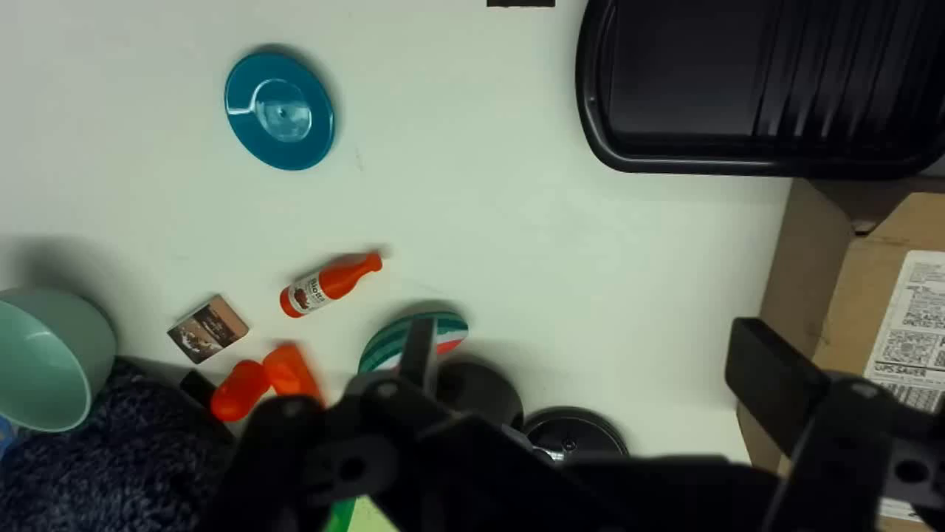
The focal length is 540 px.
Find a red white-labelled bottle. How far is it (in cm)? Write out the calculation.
Pixel: (329, 283)
Edges: (281, 307), (381, 259)
Size in the image = sqrt((381 - 281)^2 + (307 - 259)^2) = 111 px
Actual size: about 11.1 cm
Depth = focal length * actual size / size in the image = 540 * 11.1 / 111 = 54.0 cm
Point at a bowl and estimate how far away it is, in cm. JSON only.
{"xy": [77, 355], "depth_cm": 53.0}
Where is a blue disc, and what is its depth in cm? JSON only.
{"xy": [277, 104], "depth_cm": 46.4}
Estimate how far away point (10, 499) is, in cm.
60.0
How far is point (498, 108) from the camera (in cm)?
43.5
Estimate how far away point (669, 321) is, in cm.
49.2
